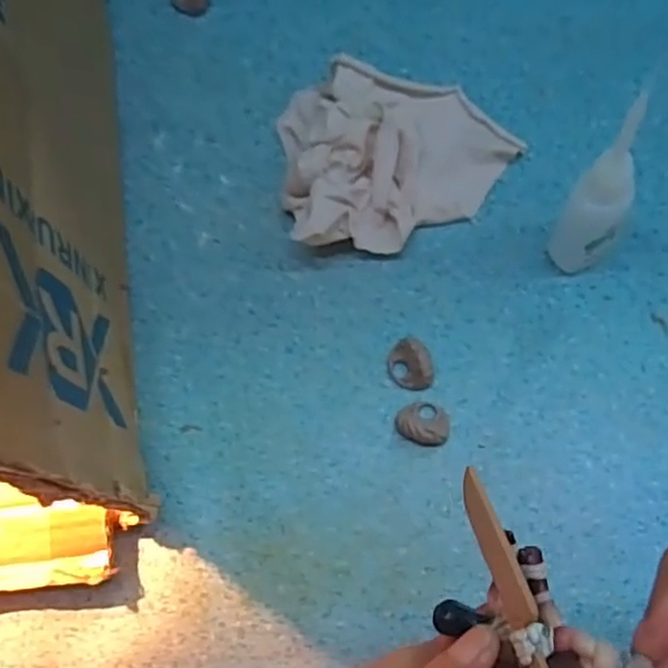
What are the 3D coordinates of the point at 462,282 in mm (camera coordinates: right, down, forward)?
(61, -21, 327)

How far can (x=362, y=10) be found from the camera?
15.14 inches

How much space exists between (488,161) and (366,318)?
9.4 cm

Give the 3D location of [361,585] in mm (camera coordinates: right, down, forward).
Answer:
(12, 111, 286)

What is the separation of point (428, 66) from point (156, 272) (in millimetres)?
167

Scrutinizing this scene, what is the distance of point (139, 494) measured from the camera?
0.283 m

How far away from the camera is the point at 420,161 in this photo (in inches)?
13.41

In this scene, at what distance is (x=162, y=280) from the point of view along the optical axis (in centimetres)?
35.0

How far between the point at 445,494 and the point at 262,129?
201mm

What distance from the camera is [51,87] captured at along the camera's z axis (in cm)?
30.9

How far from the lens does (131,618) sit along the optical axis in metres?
0.296

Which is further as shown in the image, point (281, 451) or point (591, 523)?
point (281, 451)

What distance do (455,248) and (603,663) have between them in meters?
0.220

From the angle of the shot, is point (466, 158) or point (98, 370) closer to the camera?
point (98, 370)

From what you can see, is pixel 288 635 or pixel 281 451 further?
pixel 281 451

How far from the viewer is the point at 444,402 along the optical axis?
1.008ft

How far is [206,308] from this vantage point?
0.342 metres

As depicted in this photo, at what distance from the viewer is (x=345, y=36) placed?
381 mm

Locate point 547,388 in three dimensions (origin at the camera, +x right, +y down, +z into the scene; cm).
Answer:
(9.8, 2.6, 30.4)

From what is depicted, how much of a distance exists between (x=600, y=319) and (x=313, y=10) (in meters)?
0.212

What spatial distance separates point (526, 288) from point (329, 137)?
0.361ft
